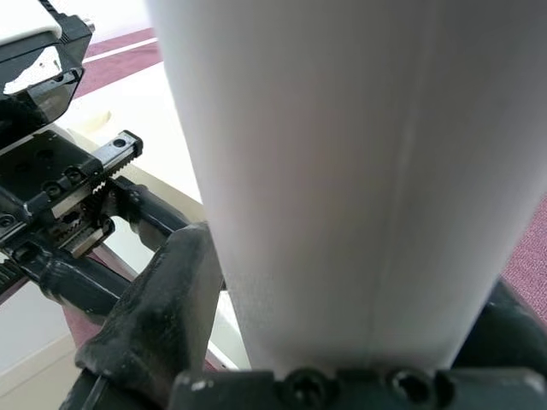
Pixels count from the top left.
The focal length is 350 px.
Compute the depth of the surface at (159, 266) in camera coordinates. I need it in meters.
I'd estimate 0.070 m.
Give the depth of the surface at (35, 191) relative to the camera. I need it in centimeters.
Maybe 12.6 cm.
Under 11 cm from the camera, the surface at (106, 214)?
no
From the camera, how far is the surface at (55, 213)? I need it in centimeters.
Maybe 13.1 cm.
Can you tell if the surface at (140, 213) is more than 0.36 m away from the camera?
no
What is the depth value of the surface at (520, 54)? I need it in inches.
Roughly 1.5 in from the viewpoint.
